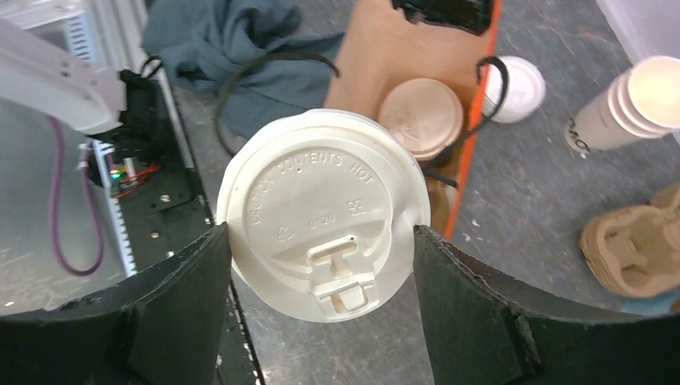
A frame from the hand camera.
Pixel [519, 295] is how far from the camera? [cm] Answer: 8.2
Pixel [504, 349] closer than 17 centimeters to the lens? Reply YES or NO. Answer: YES.
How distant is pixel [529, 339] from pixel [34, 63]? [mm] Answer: 404
